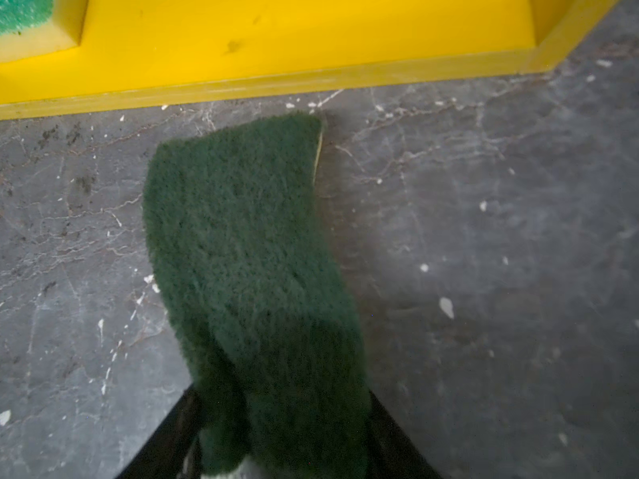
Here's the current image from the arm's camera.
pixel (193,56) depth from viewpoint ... 12.3 cm
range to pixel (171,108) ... 13.2 cm
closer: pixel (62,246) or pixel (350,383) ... pixel (350,383)
